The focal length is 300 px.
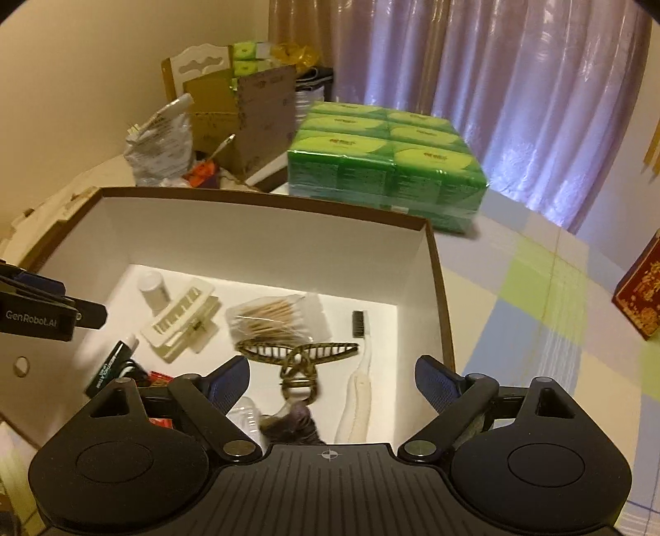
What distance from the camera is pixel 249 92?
0.88 m

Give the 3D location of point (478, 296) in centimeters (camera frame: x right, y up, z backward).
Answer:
(18.1, -1.4, -34.1)

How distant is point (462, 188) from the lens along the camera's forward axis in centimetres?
35.3

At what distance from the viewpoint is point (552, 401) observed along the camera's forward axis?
70 mm

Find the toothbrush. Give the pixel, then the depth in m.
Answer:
(357, 370), 0.272 m

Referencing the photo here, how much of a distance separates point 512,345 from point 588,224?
1.20 m

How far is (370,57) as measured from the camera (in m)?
1.14

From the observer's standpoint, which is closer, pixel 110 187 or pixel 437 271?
pixel 437 271

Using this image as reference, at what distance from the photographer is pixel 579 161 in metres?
0.90

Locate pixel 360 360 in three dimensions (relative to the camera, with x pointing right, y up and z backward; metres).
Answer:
(0.030, -0.070, -0.279)

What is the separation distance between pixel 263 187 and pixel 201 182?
12.60 inches

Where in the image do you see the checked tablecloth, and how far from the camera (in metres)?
(536, 329), 0.312 metres

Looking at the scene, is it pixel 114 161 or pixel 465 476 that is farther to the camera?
pixel 114 161

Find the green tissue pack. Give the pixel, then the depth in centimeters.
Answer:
[383, 165], 34.9 centimeters

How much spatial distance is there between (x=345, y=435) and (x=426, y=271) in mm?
146

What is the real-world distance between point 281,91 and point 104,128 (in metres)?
0.87

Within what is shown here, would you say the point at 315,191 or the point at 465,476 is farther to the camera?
the point at 315,191

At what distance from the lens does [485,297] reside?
34.2cm

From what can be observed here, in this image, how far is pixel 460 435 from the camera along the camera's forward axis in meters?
0.06

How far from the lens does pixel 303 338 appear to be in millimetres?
268
